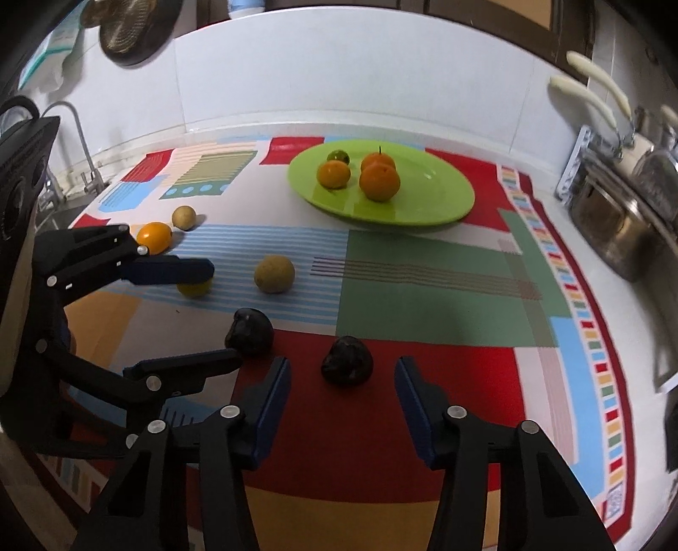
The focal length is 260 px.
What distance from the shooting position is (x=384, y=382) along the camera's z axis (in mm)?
144

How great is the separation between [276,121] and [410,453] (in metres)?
0.446

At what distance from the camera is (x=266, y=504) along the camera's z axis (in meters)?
0.096

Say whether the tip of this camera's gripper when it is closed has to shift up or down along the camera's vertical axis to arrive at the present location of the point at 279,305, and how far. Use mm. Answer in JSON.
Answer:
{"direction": "up", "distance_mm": 27}

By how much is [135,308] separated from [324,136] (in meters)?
0.342

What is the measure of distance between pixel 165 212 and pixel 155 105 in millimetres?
294

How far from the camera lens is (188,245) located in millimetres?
212

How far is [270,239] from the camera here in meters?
0.217

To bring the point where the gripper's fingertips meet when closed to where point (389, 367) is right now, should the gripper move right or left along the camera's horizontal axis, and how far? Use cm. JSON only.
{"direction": "right", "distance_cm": 2.7}

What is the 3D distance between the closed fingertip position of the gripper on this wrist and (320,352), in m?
0.029

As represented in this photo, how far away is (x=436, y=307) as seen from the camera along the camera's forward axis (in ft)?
0.588

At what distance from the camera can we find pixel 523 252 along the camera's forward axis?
0.229m

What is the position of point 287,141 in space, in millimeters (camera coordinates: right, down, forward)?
(-85, -230, 347)

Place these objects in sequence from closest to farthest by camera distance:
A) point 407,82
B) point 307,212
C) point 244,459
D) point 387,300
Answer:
point 244,459
point 387,300
point 307,212
point 407,82

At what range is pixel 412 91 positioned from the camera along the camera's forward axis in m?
0.291

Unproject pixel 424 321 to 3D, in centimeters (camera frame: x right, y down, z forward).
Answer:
(5.6, 2.0, 17.2)

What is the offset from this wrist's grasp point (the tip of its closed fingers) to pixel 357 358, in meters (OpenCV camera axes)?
(0.006, -0.003, 0.000)

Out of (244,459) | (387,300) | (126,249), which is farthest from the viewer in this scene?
(387,300)

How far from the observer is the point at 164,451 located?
2.00 inches

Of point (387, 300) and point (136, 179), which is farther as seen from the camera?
point (136, 179)

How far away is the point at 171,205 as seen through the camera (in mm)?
259

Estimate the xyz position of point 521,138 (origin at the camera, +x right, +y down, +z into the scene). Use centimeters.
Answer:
(29.9, -25.7, 30.6)

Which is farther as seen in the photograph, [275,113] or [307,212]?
[275,113]

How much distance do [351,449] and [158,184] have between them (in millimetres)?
418

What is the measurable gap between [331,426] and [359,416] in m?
0.017

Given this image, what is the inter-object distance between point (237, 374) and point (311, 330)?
0.176 feet

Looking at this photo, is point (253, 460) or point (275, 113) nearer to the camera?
point (253, 460)
